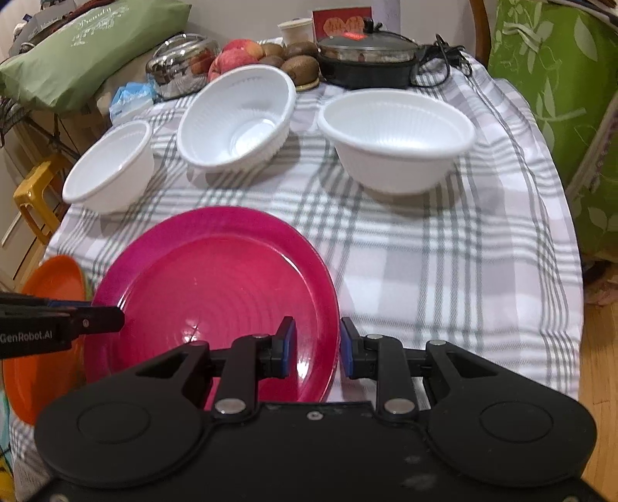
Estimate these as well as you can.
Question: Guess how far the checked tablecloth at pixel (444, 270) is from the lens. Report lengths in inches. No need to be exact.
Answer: 8 in

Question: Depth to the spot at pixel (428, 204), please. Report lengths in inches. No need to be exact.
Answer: 9 in

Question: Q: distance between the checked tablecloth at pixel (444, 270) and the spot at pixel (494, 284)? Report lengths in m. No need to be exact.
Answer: 0.04 m

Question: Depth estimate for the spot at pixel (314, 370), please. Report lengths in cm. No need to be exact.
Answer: 14 cm

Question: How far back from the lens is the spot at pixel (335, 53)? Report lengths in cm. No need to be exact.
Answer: 34 cm

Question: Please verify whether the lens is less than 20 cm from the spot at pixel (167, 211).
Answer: No

